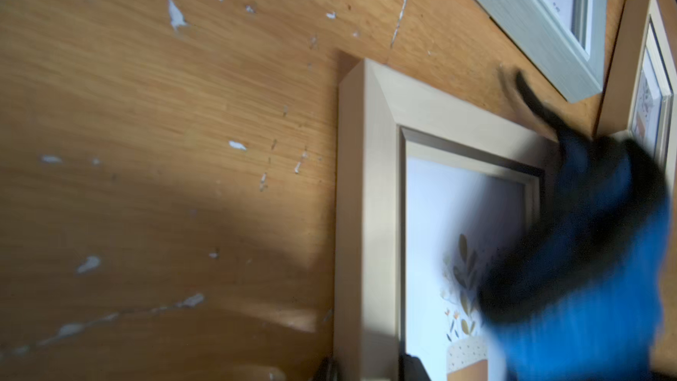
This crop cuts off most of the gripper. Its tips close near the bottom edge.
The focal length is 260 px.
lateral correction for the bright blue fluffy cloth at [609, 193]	right: 0.11 m
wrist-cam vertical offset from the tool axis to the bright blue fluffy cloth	up: 0.05 m
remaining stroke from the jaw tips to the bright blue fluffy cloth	0.04 m
